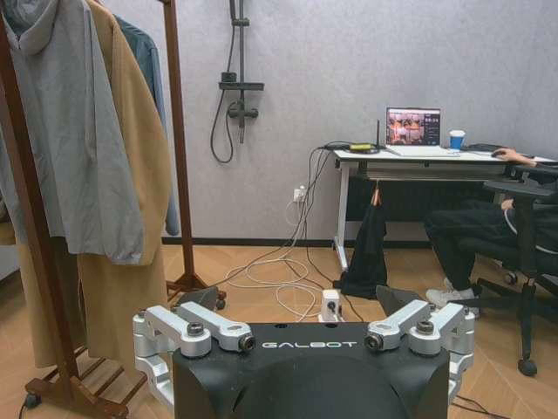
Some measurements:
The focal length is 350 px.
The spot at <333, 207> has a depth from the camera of 242.3 centimetres.
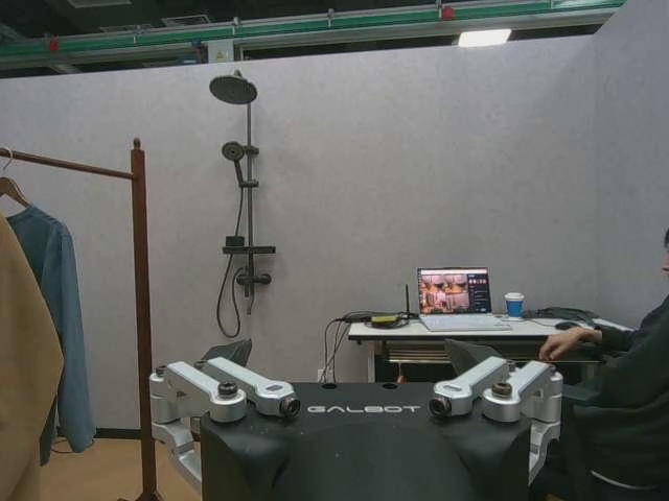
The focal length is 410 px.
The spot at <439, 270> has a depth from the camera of 199.9 centimetres.
